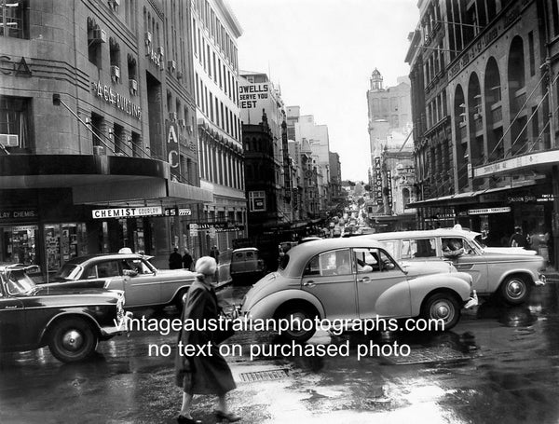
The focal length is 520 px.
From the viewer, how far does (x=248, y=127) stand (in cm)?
5112

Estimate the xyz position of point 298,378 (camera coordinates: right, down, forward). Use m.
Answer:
(0.26, 2.30, 7.22)

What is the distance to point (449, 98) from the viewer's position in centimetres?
1493

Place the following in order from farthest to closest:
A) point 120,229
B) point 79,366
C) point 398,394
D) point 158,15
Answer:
point 158,15 > point 120,229 > point 79,366 > point 398,394

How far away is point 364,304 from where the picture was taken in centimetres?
939

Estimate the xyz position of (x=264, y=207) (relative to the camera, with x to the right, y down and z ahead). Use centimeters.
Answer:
(-100, -30, 3409)

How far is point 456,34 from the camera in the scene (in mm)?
14125

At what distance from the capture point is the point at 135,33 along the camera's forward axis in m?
21.1

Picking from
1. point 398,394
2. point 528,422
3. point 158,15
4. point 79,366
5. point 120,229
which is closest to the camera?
point 528,422

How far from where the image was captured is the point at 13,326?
27.9 ft

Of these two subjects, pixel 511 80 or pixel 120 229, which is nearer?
pixel 511 80

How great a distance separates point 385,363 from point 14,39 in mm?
13635

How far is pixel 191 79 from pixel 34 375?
66.9 ft

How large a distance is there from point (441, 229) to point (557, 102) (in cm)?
641

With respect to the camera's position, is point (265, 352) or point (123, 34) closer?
point (265, 352)

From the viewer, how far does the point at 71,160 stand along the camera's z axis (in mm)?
13445

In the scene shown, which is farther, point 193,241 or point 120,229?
point 193,241

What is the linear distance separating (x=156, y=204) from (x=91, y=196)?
2.73m

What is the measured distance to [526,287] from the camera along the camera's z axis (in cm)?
1199

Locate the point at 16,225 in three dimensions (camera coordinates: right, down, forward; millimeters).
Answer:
(-7473, 370, 14898)

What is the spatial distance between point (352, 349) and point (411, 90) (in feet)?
29.9

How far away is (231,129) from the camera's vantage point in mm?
29547

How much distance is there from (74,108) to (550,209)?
585 inches
